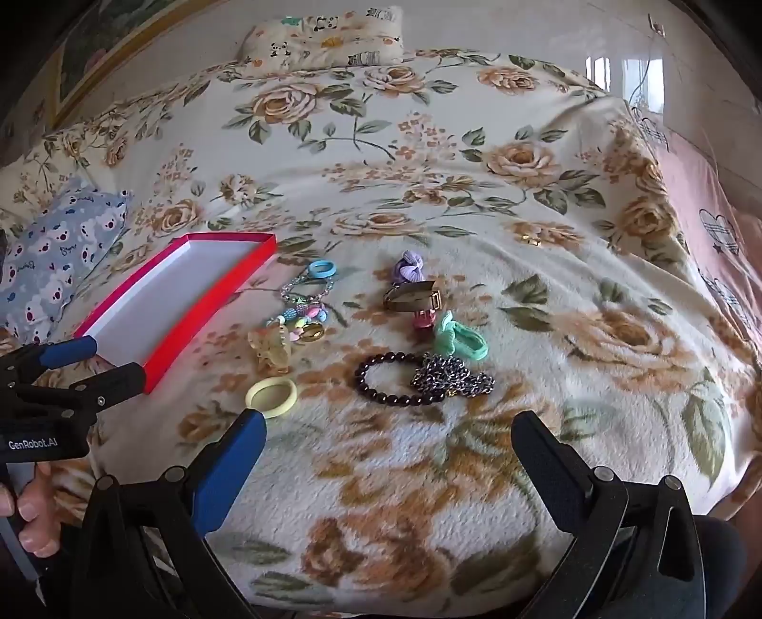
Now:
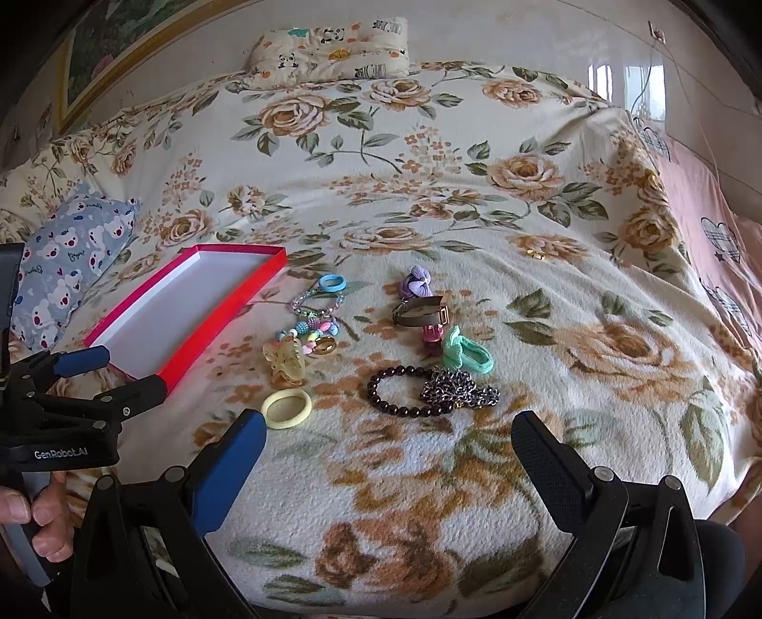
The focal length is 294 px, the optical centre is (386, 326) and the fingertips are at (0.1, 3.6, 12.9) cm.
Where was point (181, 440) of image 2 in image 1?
[166, 432]
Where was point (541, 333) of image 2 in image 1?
[538, 319]
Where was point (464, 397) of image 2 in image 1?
[457, 384]
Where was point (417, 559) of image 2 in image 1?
[407, 557]
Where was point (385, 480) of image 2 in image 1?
[372, 472]
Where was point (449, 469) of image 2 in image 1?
[440, 462]
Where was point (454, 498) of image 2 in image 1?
[445, 492]
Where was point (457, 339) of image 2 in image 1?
[450, 324]
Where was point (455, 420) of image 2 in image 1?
[446, 409]
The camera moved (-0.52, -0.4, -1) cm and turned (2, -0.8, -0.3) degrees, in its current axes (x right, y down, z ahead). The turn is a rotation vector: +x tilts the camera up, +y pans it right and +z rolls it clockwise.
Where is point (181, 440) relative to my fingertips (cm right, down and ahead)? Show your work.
Same point in image 1: (166, 432)
Lens distortion: too large to triangulate
Depth by eye: about 18.5 cm
Right of the camera: about -16.9 cm
Down from the camera: about 9.4 cm
Offset = (right, down, depth) - fingertips = (-16.9, 9.4, 18.5) - (0.1, 3.6, 12.9) = (-17.0, 5.8, 5.6) cm
Between the fingers? no
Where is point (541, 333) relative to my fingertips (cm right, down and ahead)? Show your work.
Same point in image 1: (538, 319)
Lens distortion: too large to triangulate
Depth by eye: about 25.7 cm
Right of the camera: about 15.0 cm
Down from the camera: about 0.7 cm
Offset = (right, down, depth) - fingertips = (15.0, 0.7, 25.7) - (0.1, 3.6, 12.9) = (14.9, -2.9, 12.8) cm
Between the fingers? no
